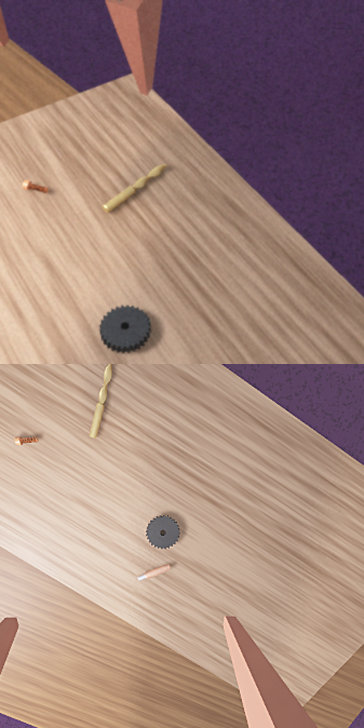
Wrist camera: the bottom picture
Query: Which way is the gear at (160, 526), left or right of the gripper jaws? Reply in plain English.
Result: Measured against the claw, the gear at (160, 526) lies right.
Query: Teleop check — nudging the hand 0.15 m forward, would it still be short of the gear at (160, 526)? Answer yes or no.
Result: yes
